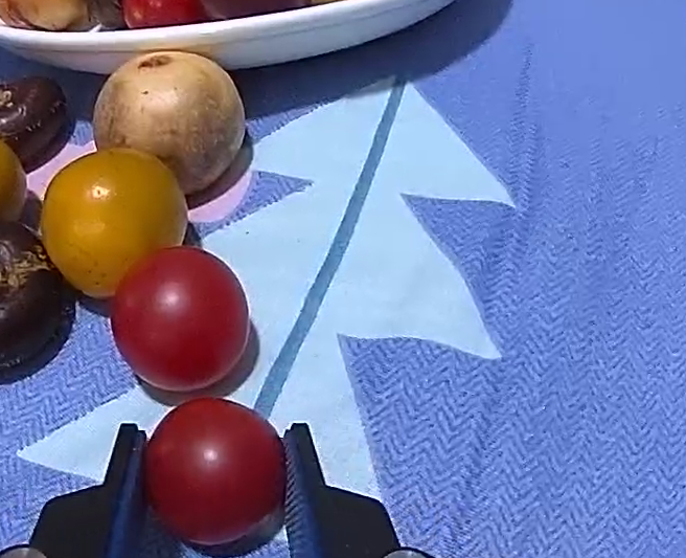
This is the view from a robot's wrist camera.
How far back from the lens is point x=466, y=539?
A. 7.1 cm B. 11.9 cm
B.
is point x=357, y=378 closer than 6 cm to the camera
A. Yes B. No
B.
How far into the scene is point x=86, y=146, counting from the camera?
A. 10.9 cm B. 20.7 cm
B.
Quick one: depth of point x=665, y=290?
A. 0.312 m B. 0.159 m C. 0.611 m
B.
